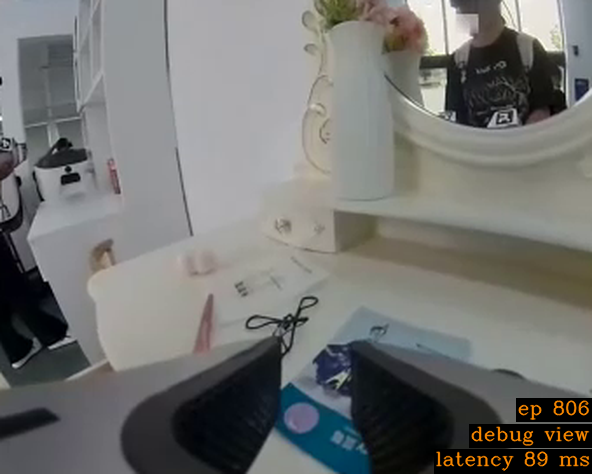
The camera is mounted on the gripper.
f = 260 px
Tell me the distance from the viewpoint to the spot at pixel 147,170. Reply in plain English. The camera is separated from the spot at pixel 147,170 by 0.940m.
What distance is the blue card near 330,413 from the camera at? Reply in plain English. The distance from the camera to the blue card near 330,413 comes out to 0.169m.
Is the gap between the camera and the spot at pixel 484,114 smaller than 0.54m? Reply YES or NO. YES
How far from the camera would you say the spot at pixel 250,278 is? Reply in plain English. From the lens, the spot at pixel 250,278 is about 0.355m away.
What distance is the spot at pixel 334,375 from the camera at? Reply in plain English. The camera depth at the spot at pixel 334,375 is 0.200m.
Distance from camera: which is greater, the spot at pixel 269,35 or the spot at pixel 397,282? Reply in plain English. Of the spot at pixel 269,35 and the spot at pixel 397,282, the one farther from the camera is the spot at pixel 269,35.
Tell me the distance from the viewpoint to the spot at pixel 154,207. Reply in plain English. The distance between the lens and the spot at pixel 154,207 is 0.996m.
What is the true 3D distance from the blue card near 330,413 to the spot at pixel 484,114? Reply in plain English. The direct distance between the blue card near 330,413 and the spot at pixel 484,114 works out to 0.398m.
